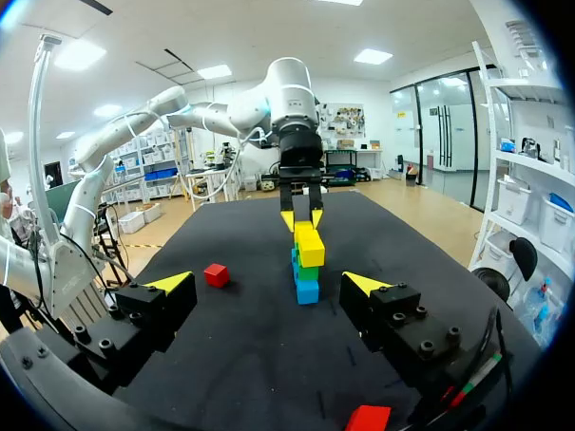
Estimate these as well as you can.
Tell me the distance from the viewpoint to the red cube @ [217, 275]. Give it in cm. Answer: 31.5 centimetres.
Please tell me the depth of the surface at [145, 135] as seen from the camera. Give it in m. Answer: 3.605 metres.
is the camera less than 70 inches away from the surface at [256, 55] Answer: No.
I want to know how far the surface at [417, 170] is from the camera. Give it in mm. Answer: 3826 millimetres.
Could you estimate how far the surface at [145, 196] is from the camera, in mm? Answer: 3566 millimetres.
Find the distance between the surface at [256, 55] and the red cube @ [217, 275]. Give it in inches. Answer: 146.5 inches.
